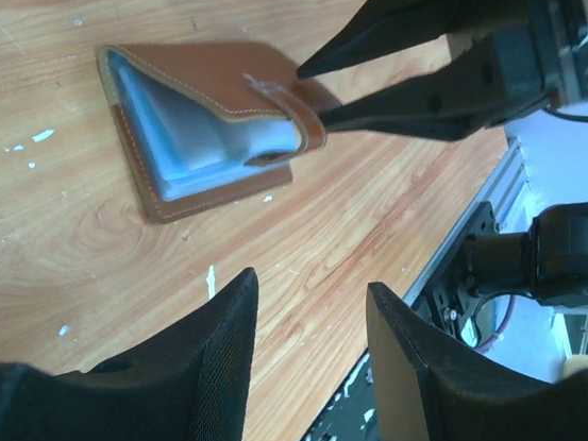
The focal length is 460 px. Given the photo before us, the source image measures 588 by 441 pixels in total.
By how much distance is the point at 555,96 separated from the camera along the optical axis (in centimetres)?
15.4

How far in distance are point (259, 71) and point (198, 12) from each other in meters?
0.059

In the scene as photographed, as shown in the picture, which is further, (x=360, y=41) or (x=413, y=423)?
(x=360, y=41)

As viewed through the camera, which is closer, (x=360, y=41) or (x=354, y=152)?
(x=360, y=41)

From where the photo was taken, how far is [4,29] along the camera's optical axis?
182mm

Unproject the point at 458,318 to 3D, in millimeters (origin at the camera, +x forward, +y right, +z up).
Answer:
(443, 163, -97)

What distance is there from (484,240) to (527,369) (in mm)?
275

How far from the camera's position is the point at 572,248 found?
38.6cm

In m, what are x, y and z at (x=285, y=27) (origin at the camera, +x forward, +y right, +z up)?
(0.307, -0.005, 0.128)

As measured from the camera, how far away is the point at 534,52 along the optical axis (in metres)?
0.147

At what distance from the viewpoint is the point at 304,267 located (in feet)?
0.969

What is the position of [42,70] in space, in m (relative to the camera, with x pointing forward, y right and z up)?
(0.190, -0.101, 0.060)

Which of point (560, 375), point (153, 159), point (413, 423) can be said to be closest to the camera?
point (413, 423)

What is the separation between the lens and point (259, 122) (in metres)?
0.215

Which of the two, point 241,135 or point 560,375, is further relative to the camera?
point 560,375

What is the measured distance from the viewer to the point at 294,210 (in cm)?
29.4

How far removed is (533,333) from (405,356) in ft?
2.198

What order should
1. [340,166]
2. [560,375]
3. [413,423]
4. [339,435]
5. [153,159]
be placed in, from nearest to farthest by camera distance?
1. [413,423]
2. [153,159]
3. [339,435]
4. [340,166]
5. [560,375]

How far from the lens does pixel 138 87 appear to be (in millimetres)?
207

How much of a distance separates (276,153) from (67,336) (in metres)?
0.119

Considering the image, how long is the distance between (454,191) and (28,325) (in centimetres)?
42.1

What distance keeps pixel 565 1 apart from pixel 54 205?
8.01 inches

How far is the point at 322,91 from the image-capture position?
0.794 ft
